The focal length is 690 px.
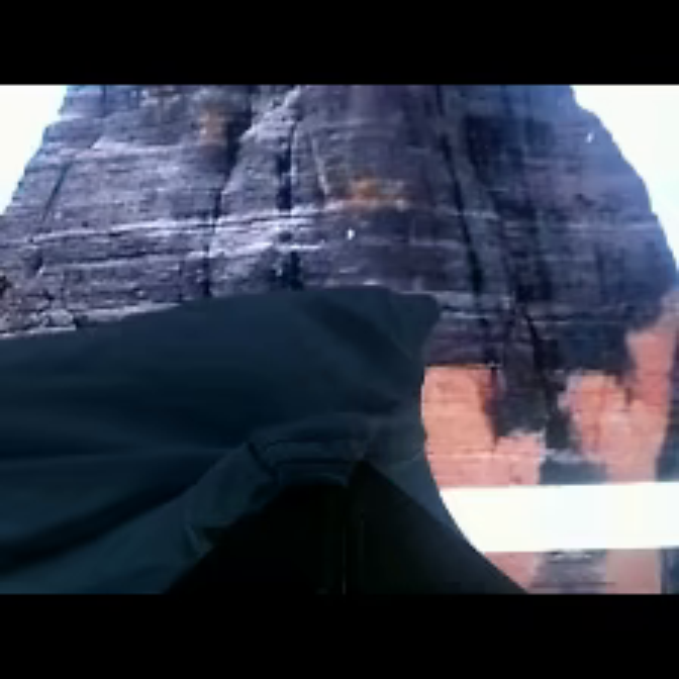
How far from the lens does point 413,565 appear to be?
0.350ft

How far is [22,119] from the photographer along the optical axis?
0.283 meters
